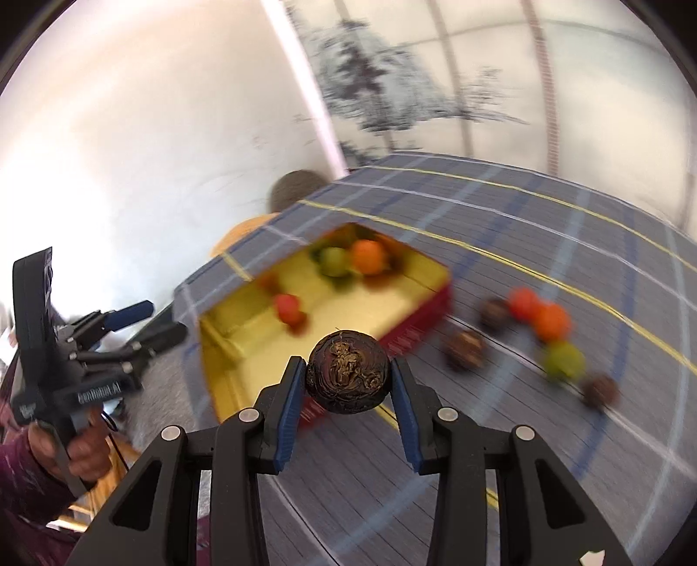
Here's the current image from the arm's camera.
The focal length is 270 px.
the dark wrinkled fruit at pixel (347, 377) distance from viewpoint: 10.2 centimetres
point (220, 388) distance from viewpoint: 23.1 centimetres
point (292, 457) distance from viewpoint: 18.8 centimetres
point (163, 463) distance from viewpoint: 4.7 centimetres
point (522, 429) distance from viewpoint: 5.9 centimetres
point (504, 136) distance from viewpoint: 73.3 centimetres
